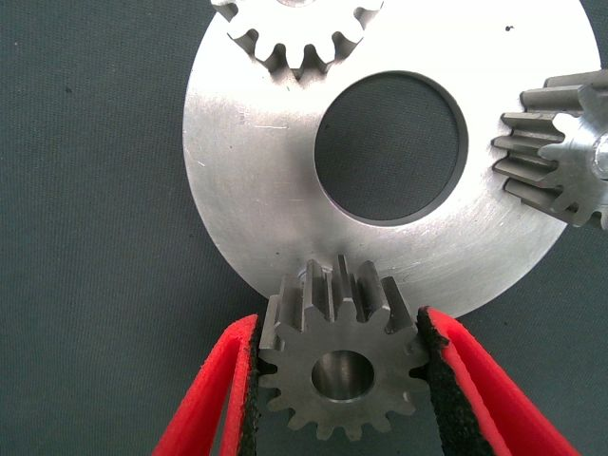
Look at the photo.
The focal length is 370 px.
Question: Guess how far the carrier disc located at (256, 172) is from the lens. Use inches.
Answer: approximately 4.9 in

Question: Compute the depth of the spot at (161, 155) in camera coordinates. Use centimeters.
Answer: approximately 12.8 cm

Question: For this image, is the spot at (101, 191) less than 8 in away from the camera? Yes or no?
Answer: yes

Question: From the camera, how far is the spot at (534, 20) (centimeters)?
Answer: approximately 10.9 cm

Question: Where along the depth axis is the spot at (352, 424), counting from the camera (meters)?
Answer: approximately 0.093 m

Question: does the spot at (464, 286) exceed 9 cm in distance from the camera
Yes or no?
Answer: yes

